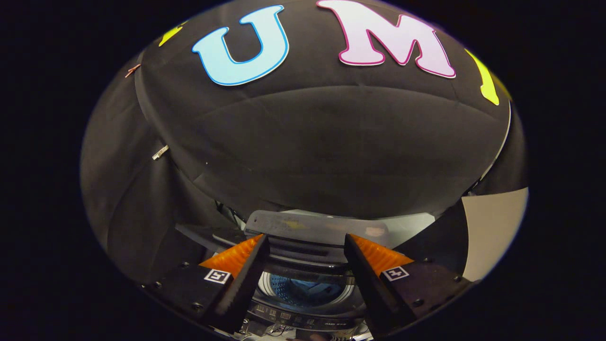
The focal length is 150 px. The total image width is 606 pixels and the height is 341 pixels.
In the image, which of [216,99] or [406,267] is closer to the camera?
[406,267]

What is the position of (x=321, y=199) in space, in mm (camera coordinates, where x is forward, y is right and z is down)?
(705, 68, 120)

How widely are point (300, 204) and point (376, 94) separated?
0.641 m

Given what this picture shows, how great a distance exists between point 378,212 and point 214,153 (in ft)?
2.818

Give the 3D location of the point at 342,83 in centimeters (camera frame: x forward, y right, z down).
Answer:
(31.4, 8.9, -26.7)

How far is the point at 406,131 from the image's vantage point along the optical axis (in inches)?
14.51

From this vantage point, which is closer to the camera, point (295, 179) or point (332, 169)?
point (332, 169)

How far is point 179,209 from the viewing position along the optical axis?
645mm

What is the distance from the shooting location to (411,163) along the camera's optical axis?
44.7 cm

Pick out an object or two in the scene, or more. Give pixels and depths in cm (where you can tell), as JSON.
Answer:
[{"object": "raised lid", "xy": [293, 222], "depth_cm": 31.7}, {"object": "washing machine", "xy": [303, 312]}, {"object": "booth wall", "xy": [331, 142], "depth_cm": 45.7}]

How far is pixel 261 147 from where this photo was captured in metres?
0.515

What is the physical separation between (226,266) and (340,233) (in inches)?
9.18

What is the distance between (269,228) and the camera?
326 mm

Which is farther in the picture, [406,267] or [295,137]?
[295,137]

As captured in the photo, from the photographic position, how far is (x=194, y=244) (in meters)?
0.725

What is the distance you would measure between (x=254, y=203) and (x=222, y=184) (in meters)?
0.228

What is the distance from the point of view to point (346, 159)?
0.495 metres

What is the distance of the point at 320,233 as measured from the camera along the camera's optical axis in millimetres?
286
